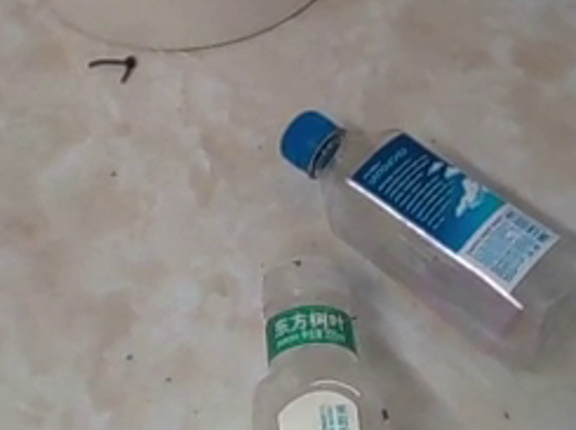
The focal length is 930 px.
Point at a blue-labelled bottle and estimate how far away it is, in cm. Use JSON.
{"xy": [476, 252], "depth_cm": 40.9}
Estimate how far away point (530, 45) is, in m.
0.562
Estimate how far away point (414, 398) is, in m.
0.425
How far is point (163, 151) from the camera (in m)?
0.531
